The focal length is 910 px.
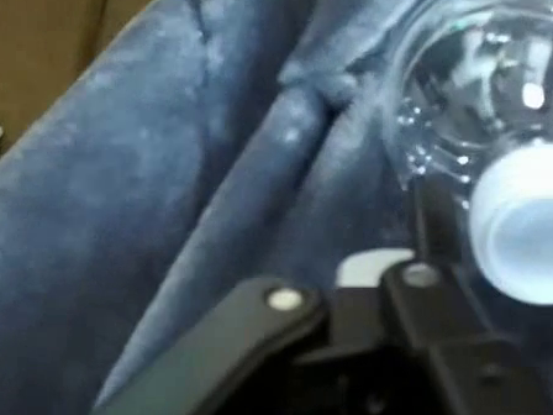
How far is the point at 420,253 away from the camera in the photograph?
0.140 metres

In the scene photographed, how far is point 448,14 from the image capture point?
0.184 meters

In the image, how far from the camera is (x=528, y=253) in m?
0.156

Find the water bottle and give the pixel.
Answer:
(531, 67)

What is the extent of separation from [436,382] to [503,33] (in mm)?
103

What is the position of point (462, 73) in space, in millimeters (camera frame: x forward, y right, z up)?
(182, 38, 28)

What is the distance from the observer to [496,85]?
179 mm

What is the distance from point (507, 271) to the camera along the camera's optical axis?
15.8 cm

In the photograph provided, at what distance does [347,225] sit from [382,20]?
4.5cm

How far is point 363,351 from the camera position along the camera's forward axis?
0.388 feet

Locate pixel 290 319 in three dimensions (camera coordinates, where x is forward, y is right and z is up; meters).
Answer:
(0.119, 0.002, -0.014)

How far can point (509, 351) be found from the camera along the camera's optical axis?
0.103 meters

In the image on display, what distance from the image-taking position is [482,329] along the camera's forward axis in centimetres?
11.2
